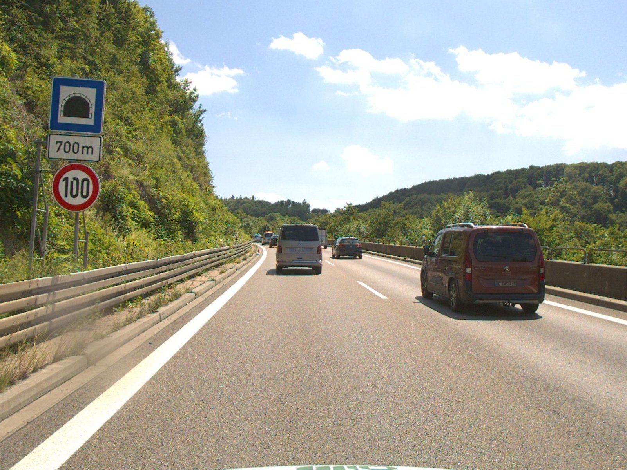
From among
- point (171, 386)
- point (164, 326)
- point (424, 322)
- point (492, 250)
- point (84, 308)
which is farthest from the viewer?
point (492, 250)

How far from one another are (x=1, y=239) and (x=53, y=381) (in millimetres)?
8402

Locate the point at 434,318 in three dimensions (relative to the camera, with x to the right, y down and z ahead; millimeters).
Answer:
(2320, 1533, 12160)

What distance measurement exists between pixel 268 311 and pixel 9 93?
1087 centimetres

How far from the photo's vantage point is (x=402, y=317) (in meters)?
12.1

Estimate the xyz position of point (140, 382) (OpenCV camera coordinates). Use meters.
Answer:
(-1.81, 1.47, 6.62)

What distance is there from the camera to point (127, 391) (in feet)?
20.3

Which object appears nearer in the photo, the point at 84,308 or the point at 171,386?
the point at 171,386

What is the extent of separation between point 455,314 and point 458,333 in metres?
2.63

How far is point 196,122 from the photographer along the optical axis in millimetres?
76794

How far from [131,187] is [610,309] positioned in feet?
54.7

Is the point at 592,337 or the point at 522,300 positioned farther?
the point at 522,300

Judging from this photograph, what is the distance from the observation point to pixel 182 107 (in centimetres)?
6970

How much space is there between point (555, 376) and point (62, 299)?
6186 millimetres

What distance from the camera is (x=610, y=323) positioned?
11.6 meters

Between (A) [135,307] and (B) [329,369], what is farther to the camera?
(A) [135,307]

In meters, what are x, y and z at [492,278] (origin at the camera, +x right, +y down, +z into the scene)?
(3.46, 0.81, 12.21)

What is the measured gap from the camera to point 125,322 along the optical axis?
979 centimetres

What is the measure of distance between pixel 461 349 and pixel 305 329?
109 inches

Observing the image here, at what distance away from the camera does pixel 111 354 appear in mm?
8108

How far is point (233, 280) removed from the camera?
2118 cm

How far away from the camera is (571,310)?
1362cm

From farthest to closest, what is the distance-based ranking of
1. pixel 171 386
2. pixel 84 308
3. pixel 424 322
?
pixel 424 322 → pixel 84 308 → pixel 171 386
